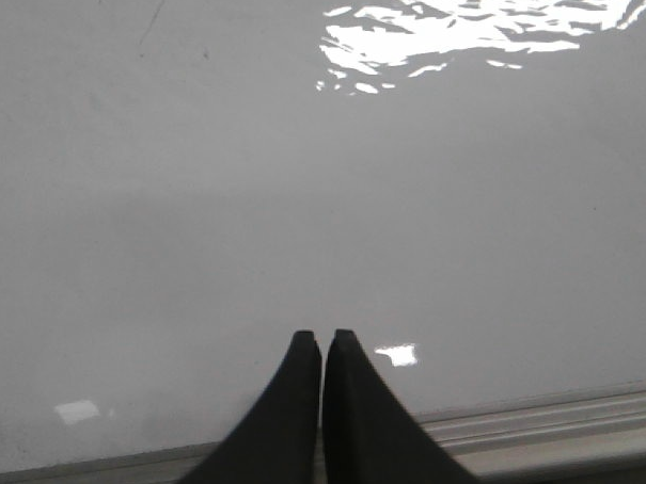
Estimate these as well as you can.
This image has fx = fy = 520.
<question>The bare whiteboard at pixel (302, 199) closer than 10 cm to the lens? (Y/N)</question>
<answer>N.</answer>
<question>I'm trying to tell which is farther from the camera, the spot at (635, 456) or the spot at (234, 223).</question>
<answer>The spot at (234, 223).</answer>
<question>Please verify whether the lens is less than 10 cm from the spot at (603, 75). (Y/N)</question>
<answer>N.</answer>
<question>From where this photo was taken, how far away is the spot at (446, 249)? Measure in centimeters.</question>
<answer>16.6 cm.</answer>
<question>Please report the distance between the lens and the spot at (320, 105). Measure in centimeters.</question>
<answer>17.2 cm.</answer>
